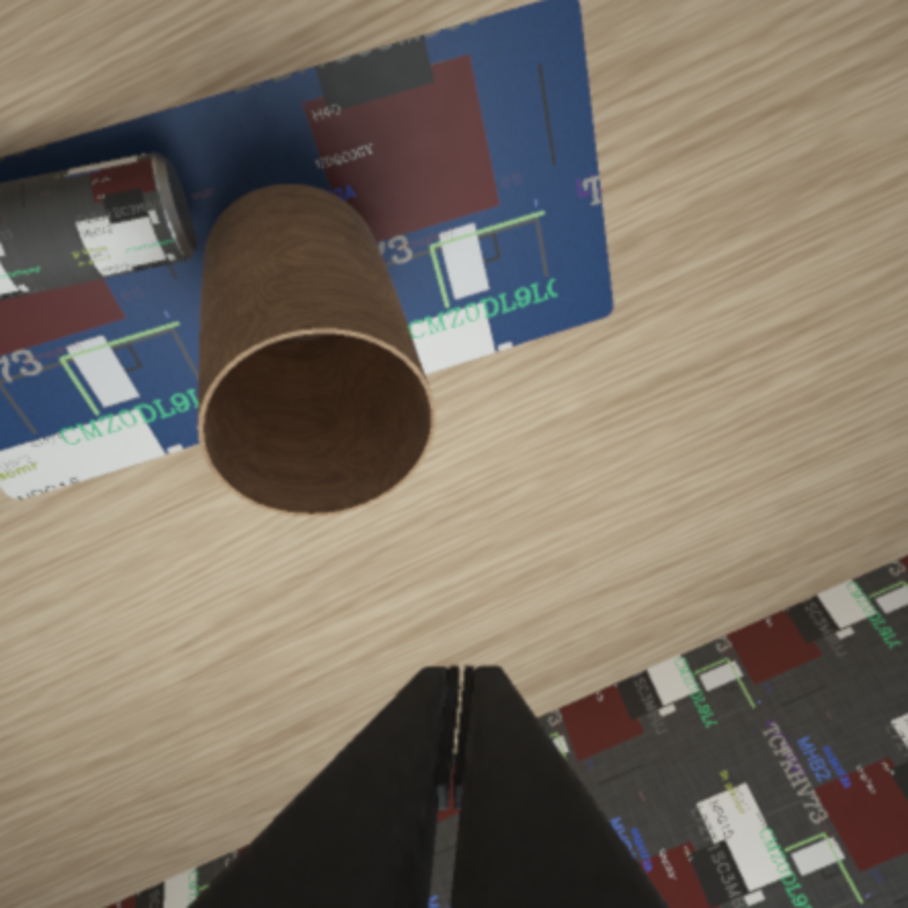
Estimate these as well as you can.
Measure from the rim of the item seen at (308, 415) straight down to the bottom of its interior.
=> 155 mm
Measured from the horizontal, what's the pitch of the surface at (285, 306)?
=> 90°
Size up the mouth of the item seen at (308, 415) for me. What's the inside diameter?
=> 101 mm
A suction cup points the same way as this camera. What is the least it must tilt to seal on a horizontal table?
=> 41°
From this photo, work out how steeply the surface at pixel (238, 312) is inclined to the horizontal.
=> 90°
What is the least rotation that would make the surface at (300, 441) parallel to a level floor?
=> 90°
